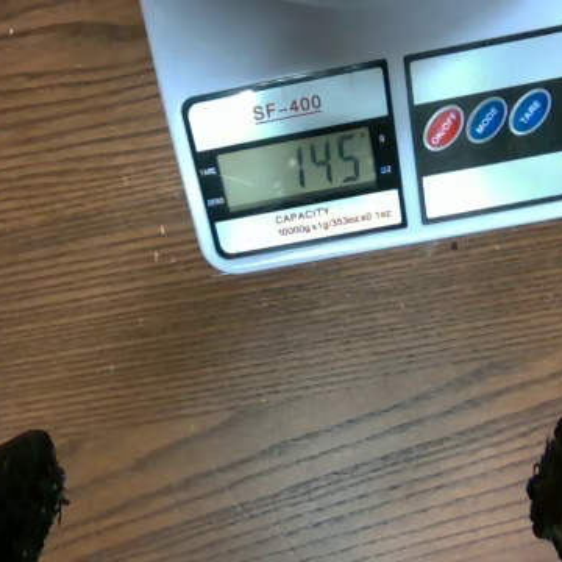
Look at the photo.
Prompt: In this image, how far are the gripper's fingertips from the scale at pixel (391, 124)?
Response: 11.7 cm.

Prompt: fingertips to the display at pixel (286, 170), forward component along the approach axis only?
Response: 10.2 cm.

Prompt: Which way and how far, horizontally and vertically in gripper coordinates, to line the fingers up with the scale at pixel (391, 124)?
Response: Right by 2.8 cm; up by 4.5 cm.

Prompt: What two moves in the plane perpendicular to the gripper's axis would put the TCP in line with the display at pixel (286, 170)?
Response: Left by 0.7 cm; up by 3.0 cm.

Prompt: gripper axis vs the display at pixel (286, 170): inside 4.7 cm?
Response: Yep.

